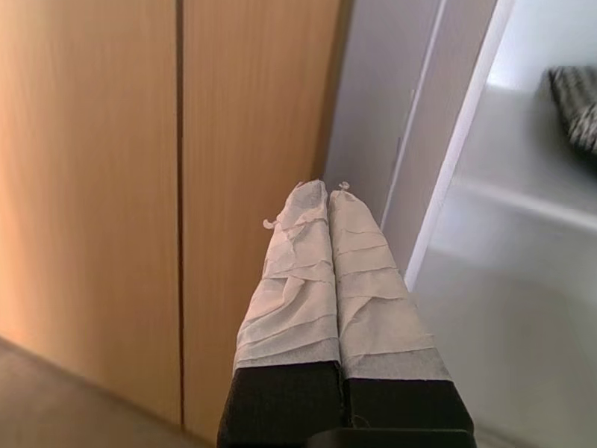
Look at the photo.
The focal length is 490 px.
### Depth to the tan wooden door at column 96, row 134, please.
About 50.6 centimeters.

### Depth to the spot at column 489, row 322, please.
About 103.9 centimeters.

### Depth to the spot at column 113, row 264, please.
About 60.4 centimeters.

### Depth to the spot at column 277, row 10, please.
About 38.8 centimeters.

### Depth to the spot at column 457, row 343, please.
About 99.0 centimeters.

